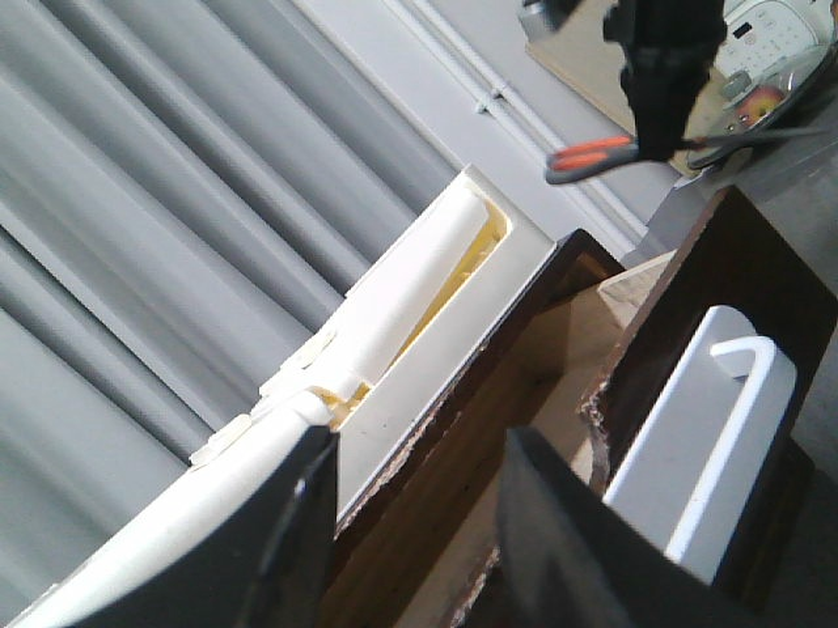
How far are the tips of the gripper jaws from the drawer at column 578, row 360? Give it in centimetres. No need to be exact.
~32cm

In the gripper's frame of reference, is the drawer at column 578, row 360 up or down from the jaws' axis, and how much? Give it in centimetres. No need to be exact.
12cm down

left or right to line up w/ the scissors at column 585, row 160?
Right

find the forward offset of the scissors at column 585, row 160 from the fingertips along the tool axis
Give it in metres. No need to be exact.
~0.38m

